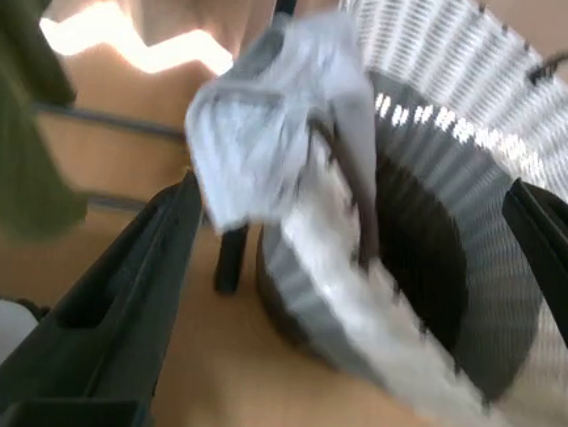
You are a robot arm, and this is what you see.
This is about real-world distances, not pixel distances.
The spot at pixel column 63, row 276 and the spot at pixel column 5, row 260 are 89 mm apart.
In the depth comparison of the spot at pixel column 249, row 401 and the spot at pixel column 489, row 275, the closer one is the spot at pixel column 489, row 275.
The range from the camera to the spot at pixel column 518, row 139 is 486 mm.
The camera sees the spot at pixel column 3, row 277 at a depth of 695 mm.
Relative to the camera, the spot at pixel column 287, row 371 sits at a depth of 704 mm.
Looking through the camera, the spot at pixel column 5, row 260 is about 703 mm away.
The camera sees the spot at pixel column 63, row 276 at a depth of 707 mm.
